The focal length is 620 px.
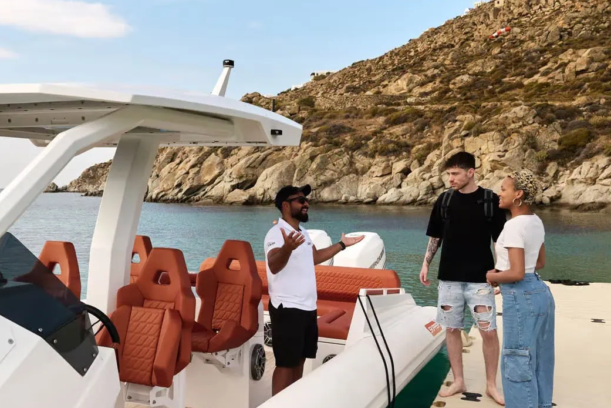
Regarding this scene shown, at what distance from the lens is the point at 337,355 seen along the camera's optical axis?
3766mm

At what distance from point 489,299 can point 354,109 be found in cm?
4775

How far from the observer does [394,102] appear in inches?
2047

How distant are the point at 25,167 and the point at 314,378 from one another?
6.23 feet

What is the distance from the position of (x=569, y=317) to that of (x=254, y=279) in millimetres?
4371

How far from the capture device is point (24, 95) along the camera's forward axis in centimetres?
221

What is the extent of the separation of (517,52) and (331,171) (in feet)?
69.7

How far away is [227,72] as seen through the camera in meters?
3.86

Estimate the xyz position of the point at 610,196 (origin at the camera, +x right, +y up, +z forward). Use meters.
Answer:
(15.04, 0.34, 32.08)

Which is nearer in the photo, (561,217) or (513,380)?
(513,380)

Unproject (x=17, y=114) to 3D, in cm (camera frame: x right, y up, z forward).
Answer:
(-137, 43, 287)

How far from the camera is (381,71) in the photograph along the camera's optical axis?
2424 inches

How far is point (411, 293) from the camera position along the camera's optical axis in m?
12.3

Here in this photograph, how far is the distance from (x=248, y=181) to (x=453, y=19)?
33797 millimetres

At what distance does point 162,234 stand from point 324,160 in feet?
55.6

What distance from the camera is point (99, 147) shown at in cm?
388

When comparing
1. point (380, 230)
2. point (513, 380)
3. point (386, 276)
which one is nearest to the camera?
point (513, 380)

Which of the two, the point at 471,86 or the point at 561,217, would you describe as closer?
the point at 561,217

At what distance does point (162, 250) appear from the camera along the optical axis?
3542 millimetres

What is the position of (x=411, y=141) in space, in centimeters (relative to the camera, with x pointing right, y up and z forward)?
(685, 399, 4120)

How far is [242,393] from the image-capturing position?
13.3 feet

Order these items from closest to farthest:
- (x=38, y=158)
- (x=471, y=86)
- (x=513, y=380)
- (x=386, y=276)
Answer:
(x=38, y=158), (x=513, y=380), (x=386, y=276), (x=471, y=86)

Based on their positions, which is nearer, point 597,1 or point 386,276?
point 386,276
